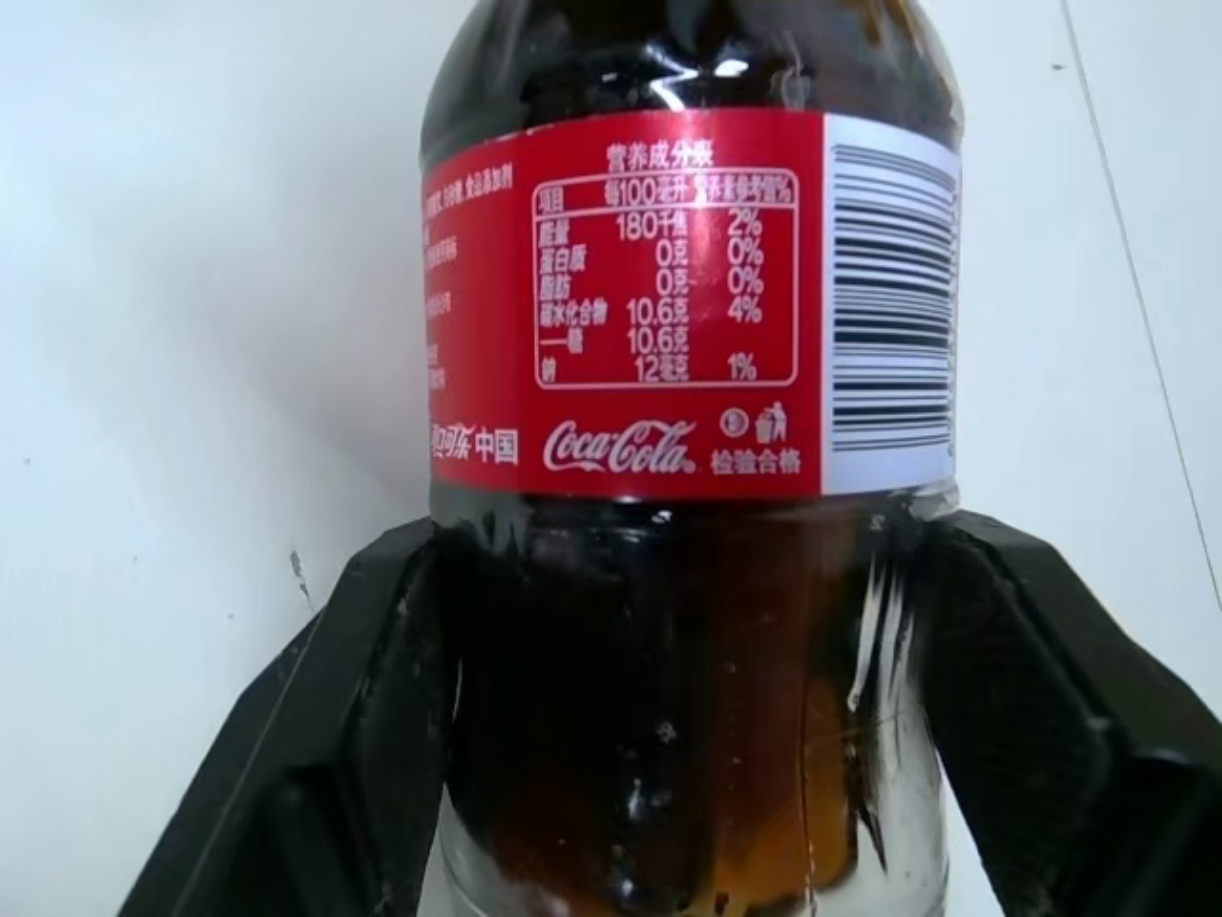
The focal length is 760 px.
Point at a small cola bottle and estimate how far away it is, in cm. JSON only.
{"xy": [694, 199], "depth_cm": 6.5}
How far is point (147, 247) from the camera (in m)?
0.10
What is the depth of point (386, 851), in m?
0.07
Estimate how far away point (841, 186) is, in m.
0.07
